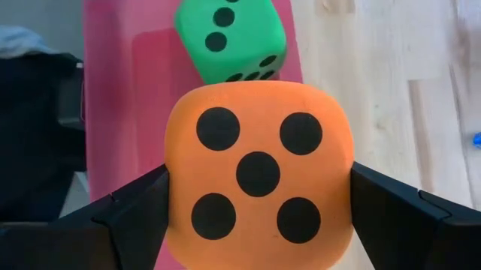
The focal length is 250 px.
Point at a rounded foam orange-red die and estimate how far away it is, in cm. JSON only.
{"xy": [259, 196], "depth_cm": 9.2}
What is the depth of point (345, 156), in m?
0.10
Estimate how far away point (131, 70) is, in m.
0.28
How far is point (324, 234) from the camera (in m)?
0.09
